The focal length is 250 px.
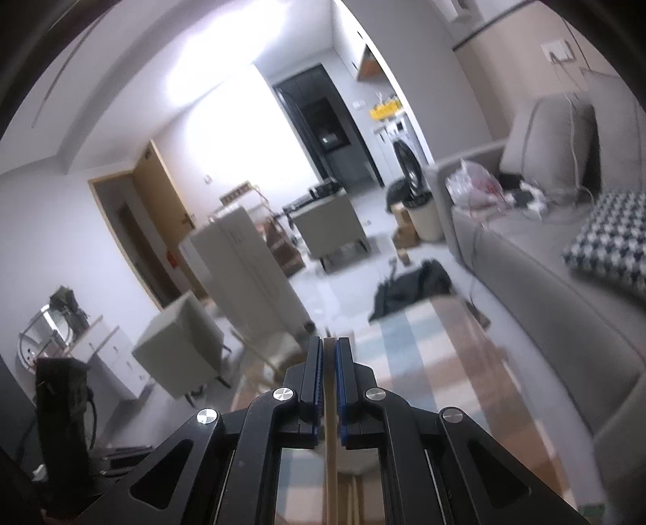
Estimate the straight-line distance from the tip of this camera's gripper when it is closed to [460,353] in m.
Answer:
0.360

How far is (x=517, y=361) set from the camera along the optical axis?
0.587 metres

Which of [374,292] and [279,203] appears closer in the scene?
[374,292]

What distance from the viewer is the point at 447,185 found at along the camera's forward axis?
0.891 m

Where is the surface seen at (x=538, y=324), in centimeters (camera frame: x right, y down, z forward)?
(58.9, 12.2, 51.2)

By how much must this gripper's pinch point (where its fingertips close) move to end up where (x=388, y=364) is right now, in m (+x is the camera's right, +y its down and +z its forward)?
(0.112, 0.124, 0.325)

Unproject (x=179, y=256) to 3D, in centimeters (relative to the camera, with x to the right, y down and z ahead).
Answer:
(-199.1, -32.0, 285.8)

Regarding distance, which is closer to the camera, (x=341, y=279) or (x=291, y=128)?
(x=341, y=279)

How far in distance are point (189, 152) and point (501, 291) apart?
338.3 cm

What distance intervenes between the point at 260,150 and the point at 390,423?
119.11 inches

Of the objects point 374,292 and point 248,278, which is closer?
point 248,278

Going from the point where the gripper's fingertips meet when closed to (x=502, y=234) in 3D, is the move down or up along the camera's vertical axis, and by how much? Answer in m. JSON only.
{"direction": "up", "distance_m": 0.176}

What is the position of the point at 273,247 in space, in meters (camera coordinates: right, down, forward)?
(-0.474, -0.278, 2.052)

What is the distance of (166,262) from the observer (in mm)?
3161

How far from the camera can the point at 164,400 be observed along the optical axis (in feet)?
4.404

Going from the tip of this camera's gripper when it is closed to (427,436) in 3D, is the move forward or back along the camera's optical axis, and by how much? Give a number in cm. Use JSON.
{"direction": "back", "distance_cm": 6.7}

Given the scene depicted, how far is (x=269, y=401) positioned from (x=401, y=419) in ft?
0.141

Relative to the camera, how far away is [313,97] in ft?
8.884

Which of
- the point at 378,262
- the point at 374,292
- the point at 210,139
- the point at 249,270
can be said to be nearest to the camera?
the point at 249,270

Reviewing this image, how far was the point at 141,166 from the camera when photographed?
2.229 meters

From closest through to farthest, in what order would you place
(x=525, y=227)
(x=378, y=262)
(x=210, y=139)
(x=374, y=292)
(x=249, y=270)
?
1. (x=525, y=227)
2. (x=249, y=270)
3. (x=374, y=292)
4. (x=378, y=262)
5. (x=210, y=139)

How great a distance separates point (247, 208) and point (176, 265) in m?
1.431

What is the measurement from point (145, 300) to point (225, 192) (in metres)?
1.589

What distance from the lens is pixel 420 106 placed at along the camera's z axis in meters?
1.201

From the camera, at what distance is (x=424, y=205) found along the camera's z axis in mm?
1370

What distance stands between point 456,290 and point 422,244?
1.951 ft

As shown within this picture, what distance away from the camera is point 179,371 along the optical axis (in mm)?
1043
